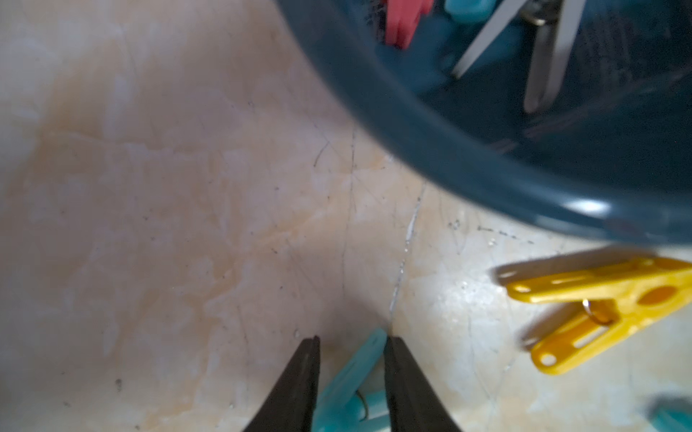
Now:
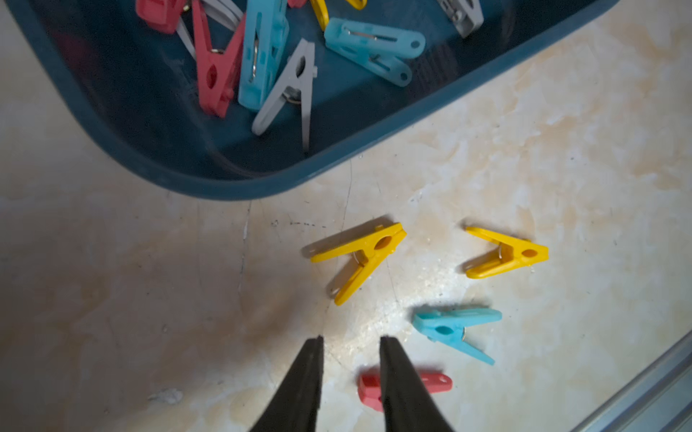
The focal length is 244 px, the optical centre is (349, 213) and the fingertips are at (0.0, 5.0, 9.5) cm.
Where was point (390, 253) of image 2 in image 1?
[661, 315]
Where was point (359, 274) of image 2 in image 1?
[598, 338]
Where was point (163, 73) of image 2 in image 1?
out of view
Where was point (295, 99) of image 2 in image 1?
[542, 13]
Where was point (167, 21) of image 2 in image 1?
out of view
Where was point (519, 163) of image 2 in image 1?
out of view
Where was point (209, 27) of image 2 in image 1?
out of view
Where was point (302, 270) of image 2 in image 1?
[482, 300]
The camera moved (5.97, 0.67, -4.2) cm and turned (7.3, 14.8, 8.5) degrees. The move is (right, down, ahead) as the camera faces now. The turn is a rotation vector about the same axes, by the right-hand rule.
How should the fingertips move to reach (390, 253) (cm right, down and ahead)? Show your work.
Match in image 1: (661, 315)
Lens distortion: small
Corrected for the turn = (661, 315) rotated by (-7.3, -14.8, -8.5) degrees = (553, 289)
Shift in x = 553 - 390 = 163 px
Pixels from centre = 553 - 349 = 204 px
Depth = (focal length * move right - pixels from centre * move ahead) / shift = (244 * 5.97 - 204 * (-4.2)) / 163 = (1456.68 - (-856.8)) / 163 = 2313.48 / 163 = 14.2 cm
Right of the camera = (x - centre x) * depth / focal length = (390 - 349) * 14.2 / 244 = 2.4 cm
Down from the camera = (y - centre y) * depth / focal length = (253 - 213) * 14.2 / 244 = 2.3 cm
Offset = (right, down, depth) - fingertips = (2.4, 2.3, 14.2) - (0.0, 5.0, 9.5) = (2.4, -2.7, 4.7) cm
If I closed now, would that point be between the fingertips? no
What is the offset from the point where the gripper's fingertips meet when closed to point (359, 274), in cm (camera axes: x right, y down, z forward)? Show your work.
Match in image 1: (598, 338)
Lens distortion: small
Corrected for the turn = (598, 338) rotated by (-7.3, -14.8, -8.5) degrees = (518, 320)
Shift in x = 518 - 359 = 159 px
Pixels from centre = 518 - 349 = 169 px
Depth = (focal length * move right - pixels from centre * move ahead) / shift = (244 * 5.97 - 169 * (-4.2)) / 159 = (1456.68 - (-709.8)) / 159 = 2166.48 / 159 = 13.6 cm
Right of the camera: about 0.6 cm
Down from the camera: about 3.2 cm
Offset = (right, down, depth) - fingertips = (0.6, 3.2, 13.6) - (0.0, 5.0, 9.5) = (0.6, -1.8, 4.1) cm
If I closed now, would that point be between the fingertips? no
